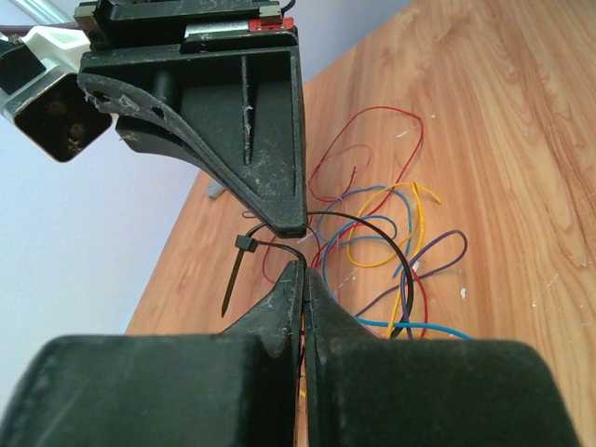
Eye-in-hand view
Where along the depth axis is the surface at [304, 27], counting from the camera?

Depth: 64.1 cm.

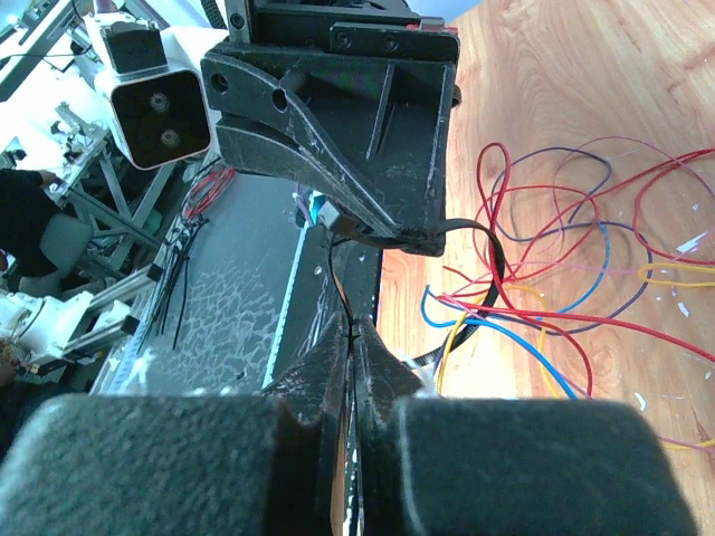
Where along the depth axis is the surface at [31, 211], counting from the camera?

Depth: 243.0 cm.

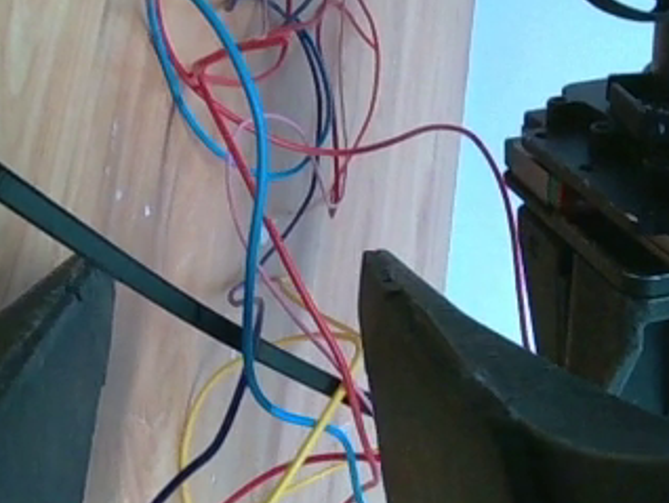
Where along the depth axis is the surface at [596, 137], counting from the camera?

Depth: 18.2 cm.

